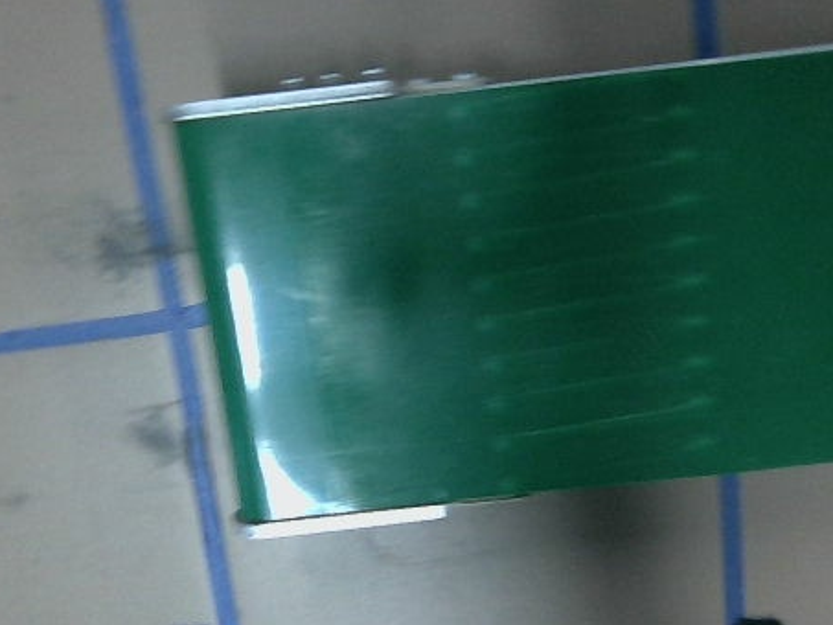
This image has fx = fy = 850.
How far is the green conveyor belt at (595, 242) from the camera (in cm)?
31.0
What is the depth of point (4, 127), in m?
0.36
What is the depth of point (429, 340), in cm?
31.1
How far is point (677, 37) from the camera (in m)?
0.35
